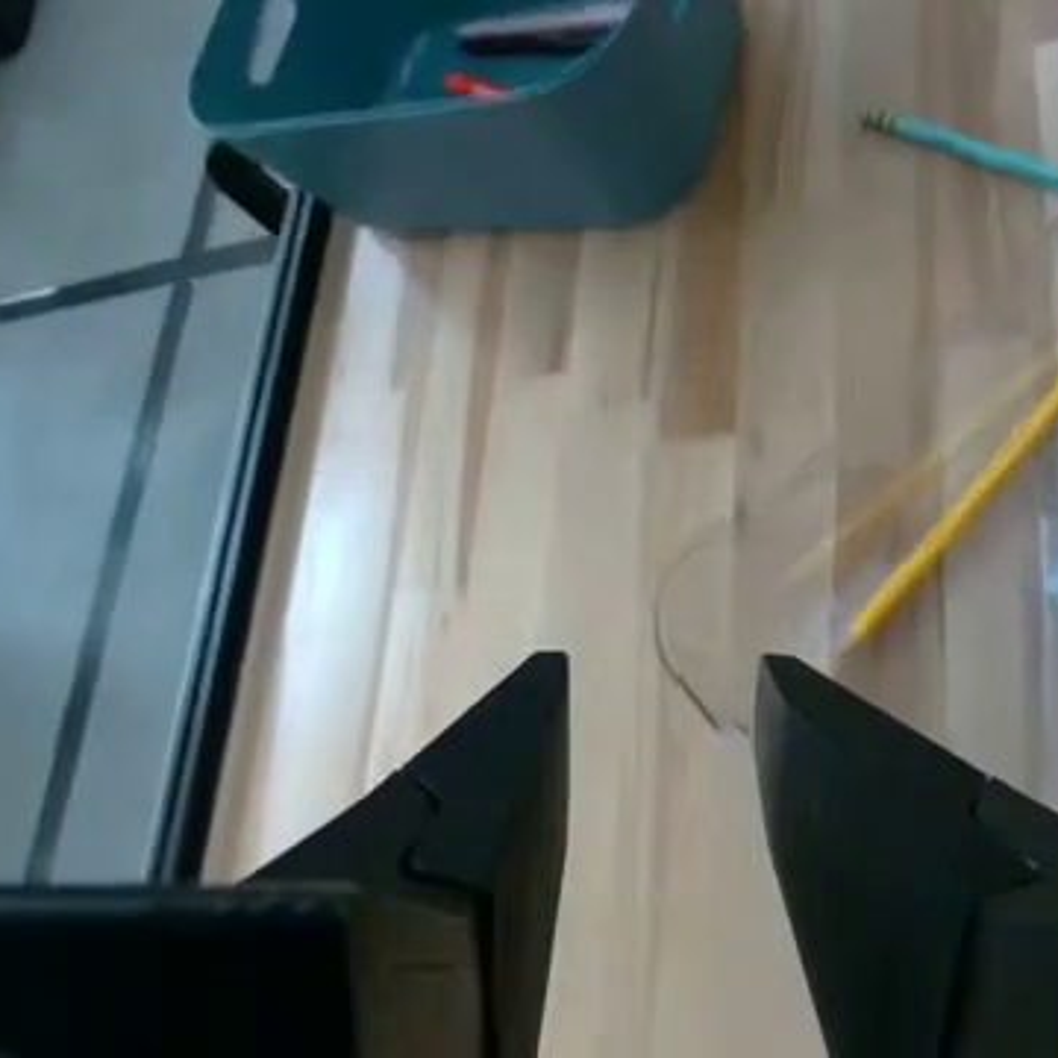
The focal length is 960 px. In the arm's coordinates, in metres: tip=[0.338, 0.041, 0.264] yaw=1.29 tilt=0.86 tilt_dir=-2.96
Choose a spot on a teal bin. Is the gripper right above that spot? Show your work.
Teal bin: pixel (468, 133)
Where the gripper would land: (983, 858)
Error right in the picture ≈ -0.159 m
Error up in the picture ≈ 0.312 m
Picture right, in the arm's axes = (cos(yaw), sin(yaw)) = (cos(1.29), sin(1.29)) = (0.277, 0.961)
Picture up, in the arm's axes = (-sin(yaw), cos(yaw)) = (-0.961, 0.277)
Move = error right · picture right + error up · picture up = -0.159 · (0.277, 0.961) + 0.312 · (-0.961, 0.277) = (-0.344, -0.066) m
Goal = tip + move = (0.338, 0.041) + (-0.344, -0.066) = (-0.006, -0.025) m
Length of the move = √((-0.344)² + (-0.066)²) = 0.350 m
Lined up (within 0.02 m)? 0.350 ≥ 0.02, so no
